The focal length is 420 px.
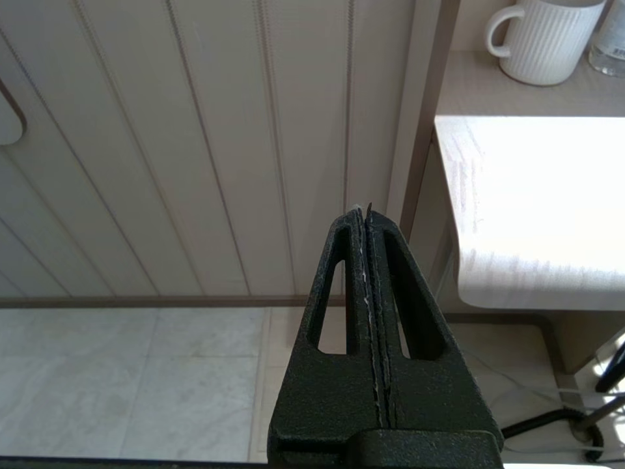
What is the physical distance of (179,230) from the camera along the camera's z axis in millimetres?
904

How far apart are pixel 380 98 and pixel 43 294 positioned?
994 millimetres

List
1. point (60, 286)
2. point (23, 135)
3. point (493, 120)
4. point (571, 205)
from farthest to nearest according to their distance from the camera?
point (60, 286)
point (23, 135)
point (493, 120)
point (571, 205)

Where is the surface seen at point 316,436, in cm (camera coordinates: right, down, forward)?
(0.1, 3.3, 6.8)

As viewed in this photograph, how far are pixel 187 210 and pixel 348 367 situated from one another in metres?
0.816

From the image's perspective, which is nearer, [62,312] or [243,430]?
[243,430]

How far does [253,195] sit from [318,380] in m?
0.752

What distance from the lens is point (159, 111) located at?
68.2 centimetres

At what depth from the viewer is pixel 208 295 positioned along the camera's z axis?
1.088 meters

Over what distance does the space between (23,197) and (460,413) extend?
97.6cm

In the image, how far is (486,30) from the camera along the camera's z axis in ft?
1.579

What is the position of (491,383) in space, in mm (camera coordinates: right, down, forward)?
(429, 358, 1002)

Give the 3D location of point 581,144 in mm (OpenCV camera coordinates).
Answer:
(280, -94, 436)

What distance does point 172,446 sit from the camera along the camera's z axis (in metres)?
0.917

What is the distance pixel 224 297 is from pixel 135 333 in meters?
0.238

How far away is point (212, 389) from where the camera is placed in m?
0.979

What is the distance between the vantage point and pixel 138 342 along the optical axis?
1063 mm

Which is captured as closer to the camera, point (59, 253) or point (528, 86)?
point (528, 86)

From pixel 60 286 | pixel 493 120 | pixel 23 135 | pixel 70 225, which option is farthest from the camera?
pixel 60 286

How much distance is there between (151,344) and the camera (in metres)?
1.056

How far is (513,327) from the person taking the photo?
1.069m

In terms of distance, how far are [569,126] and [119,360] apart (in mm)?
1040

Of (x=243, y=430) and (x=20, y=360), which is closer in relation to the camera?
(x=243, y=430)
